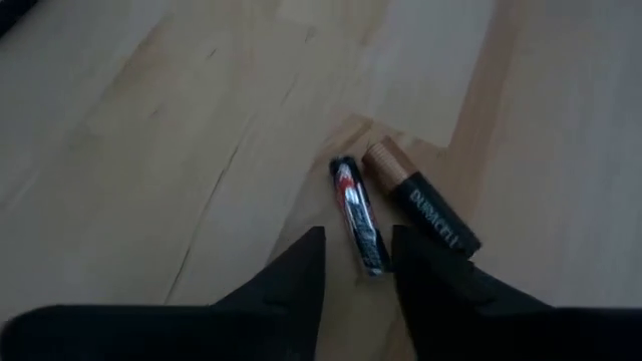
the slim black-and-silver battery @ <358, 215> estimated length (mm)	43
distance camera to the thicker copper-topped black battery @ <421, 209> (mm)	108
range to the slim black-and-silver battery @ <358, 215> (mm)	112
